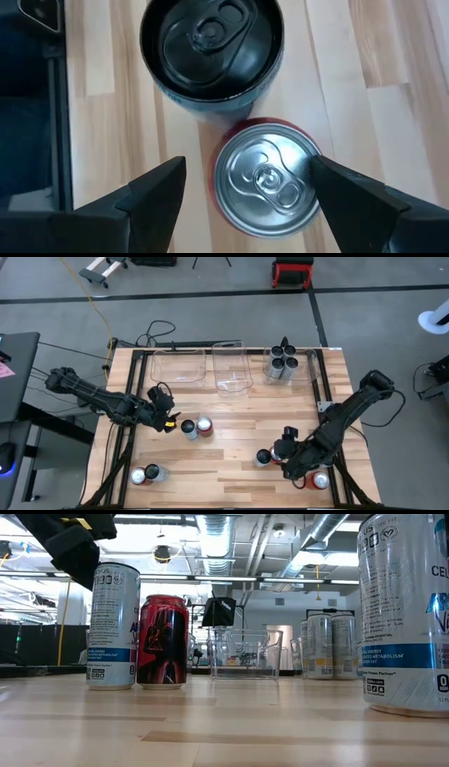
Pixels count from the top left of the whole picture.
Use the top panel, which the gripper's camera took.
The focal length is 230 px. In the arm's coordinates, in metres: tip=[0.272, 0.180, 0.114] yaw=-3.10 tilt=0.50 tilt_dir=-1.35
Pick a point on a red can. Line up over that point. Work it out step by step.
Red can: at (267, 178)
Spot straight below the gripper: (251, 167)
Offset right in the picture ≈ 0.008 m
Offset up in the picture ≈ -0.005 m
Picture right, in the arm's axes = (cos(yaw), sin(yaw)) = (cos(-3.10), sin(-3.10)) = (-0.999, -0.042)
Picture up, in the arm's axes = (-sin(yaw), cos(yaw)) = (0.042, -0.999)
Move = offset right · picture right + offset up · picture up = 0.008 · (-0.999, -0.042) + (-0.005) · (0.042, -0.999) = (-0.008, 0.005) m
Goal = tip + move = (0.272, 0.180) + (-0.008, 0.005) = (0.264, 0.185) m
Distance to move = √((-0.008)² + 0.005²) = 0.009 m
Lined up before moving (within 0.02 m)? 0.009 < 0.02, so yes
